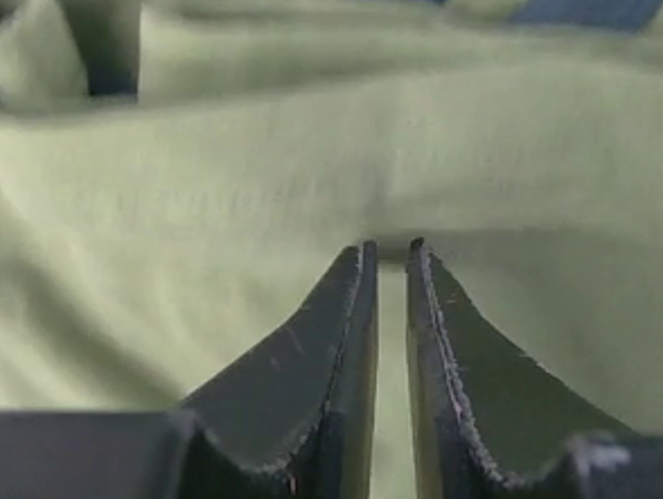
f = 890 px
[request] Depth reading at the surface at (443, 156)? Reply in plain English.
[reply] 14.3 centimeters, roughly.
[request] how far away is the surface at (323, 111) from the camera in this shot
Reply in plain English.
[reply] 14.7 centimeters from the camera.
[request] In three-dimensional space, how far apart are the surface at (323, 111) and the surface at (443, 156)? Reply in plain English.
[reply] ~2.1 centimeters
[request] Depth estimate for the surface at (472, 418), please. Reply in plain English.
[reply] It's roughly 7.8 centimeters from the lens.
[request] Between the surface at (578, 64) and the surface at (472, 418), what's the distance? Reply in plain English.
[reply] roughly 7.3 centimeters
[request] If you measured straight from the surface at (582, 195) to the surface at (168, 89) with a ruler, what would you get? Reply in plain English.
[reply] Around 7.7 centimeters, point to point.
[request] what is distance of the surface at (411, 5) to the camera
Reply in plain English.
[reply] Approximately 15.1 centimeters.
